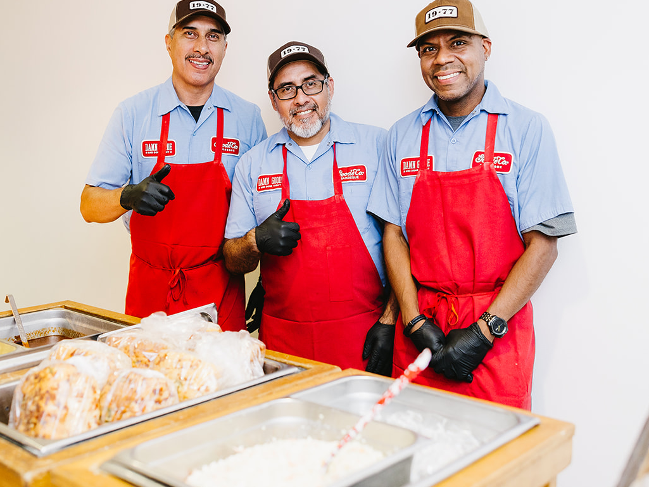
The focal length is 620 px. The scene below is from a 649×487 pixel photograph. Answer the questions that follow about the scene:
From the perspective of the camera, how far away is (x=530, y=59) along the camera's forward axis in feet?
7.78

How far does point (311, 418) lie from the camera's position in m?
1.07

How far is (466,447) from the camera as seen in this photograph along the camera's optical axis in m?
1.05

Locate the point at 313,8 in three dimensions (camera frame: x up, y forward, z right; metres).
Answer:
(1.11, 2.87, -0.06)

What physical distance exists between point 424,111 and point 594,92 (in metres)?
0.61

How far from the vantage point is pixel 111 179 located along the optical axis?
8.03 ft

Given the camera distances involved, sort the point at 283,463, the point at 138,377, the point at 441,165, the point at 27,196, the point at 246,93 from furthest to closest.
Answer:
1. the point at 27,196
2. the point at 246,93
3. the point at 441,165
4. the point at 138,377
5. the point at 283,463

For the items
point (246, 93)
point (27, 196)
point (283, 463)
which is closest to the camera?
point (283, 463)

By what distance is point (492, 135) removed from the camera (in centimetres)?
205

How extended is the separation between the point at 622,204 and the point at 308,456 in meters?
1.74

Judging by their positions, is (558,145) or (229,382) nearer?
(229,382)

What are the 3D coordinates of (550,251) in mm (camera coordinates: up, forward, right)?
(-23, 2012, 698)

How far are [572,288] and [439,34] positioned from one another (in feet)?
3.43

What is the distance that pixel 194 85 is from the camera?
244cm

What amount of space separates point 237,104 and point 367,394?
1.69 metres

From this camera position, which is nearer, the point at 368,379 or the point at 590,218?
the point at 368,379

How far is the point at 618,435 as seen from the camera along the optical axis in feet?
7.63

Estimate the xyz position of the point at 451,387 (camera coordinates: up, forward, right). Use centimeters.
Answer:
(-46, 208, 40)

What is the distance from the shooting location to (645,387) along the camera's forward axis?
89.5 inches

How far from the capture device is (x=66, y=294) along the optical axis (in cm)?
406

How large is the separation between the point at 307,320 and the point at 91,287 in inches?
86.5

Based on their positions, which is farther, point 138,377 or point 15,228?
point 15,228

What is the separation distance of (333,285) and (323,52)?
48.7 inches
